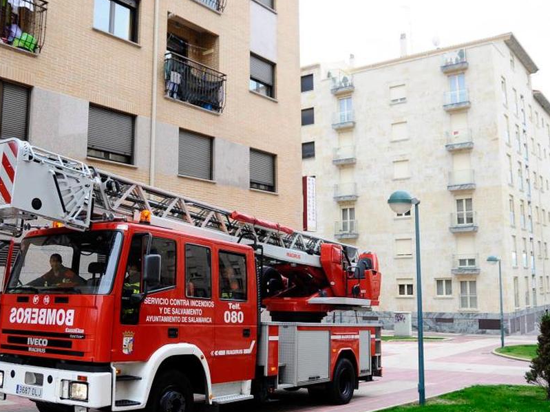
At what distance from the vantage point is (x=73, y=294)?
7471 millimetres

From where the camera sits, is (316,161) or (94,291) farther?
(316,161)

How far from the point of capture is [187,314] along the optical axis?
8.36 meters

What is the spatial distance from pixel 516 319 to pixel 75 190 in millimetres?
41211

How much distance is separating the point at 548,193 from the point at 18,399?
188 ft

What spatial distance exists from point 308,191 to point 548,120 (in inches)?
1954

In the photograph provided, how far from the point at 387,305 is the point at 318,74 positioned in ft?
64.9

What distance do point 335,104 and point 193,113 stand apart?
114ft

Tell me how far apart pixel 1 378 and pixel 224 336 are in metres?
3.01

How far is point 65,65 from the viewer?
1391 centimetres

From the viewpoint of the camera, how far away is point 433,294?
44.8m

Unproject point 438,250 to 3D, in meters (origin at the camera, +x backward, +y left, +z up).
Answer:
(-44.99, -11.86, -3.19)

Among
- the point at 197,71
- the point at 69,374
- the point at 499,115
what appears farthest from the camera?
the point at 499,115

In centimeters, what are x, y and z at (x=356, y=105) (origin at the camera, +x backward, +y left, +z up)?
(-4951, -656, 806)

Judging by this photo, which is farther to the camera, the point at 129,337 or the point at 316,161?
the point at 316,161

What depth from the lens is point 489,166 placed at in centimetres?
4369

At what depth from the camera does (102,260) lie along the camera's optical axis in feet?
25.1

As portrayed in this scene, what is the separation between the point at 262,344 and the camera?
9724mm

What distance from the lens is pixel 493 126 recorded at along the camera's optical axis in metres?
43.7

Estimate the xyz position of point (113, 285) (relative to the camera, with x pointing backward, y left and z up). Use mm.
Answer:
(-7442, 1960, -959)

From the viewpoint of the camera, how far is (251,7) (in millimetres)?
19628

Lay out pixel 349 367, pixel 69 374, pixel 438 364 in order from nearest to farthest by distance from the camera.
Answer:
pixel 69 374
pixel 349 367
pixel 438 364

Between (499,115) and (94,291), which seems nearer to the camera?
(94,291)
